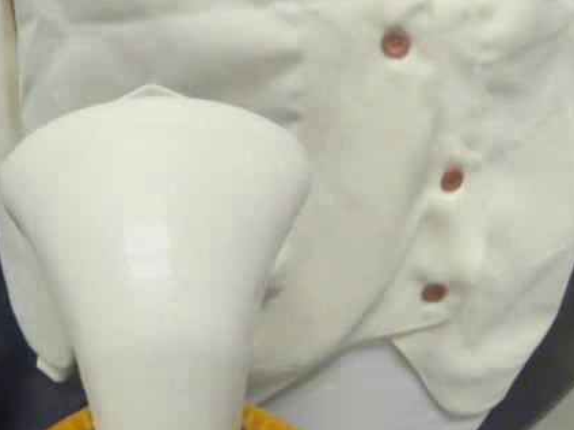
<question>State how much farther from the camera point column 396, row 151 is than the shirt seen at column 303, row 29.
A) 2.9 cm
B) 8.7 cm
C) 1.7 cm
D) 5.0 cm</question>
<answer>A</answer>
<question>Tell me the distance from the viewpoint to point column 360, row 394.
A) 28.4 cm
B) 122.9 cm
C) 13.7 cm
D) 59.1 cm</question>
<answer>A</answer>
<question>Which is farther out, point column 126, row 427 or point column 377, row 64?
A) point column 126, row 427
B) point column 377, row 64</question>
<answer>B</answer>
<question>Can you estimate how far the shirt seen at column 303, row 29 is from point column 206, row 86?
A) 2.9 cm
B) 10.7 cm
C) 5.6 cm
D) 1.5 cm</question>
<answer>C</answer>
<question>Estimate the distance from the camera to point column 552, row 193.
A) 23.8 cm
B) 41.5 cm</question>
<answer>A</answer>
<question>Depth reading at point column 206, row 86?
A) 13.1 cm
B) 8.9 cm
C) 19.1 cm</question>
<answer>C</answer>
<question>What's the camera's distance to point column 449, row 240?
A) 24.0 cm
B) 14.2 cm</question>
<answer>A</answer>
<question>Using depth, how far is point column 377, row 64 from point column 552, row 193?
A) 26.4 cm
B) 14.6 cm
C) 4.5 cm
D) 8.1 cm</question>
<answer>B</answer>
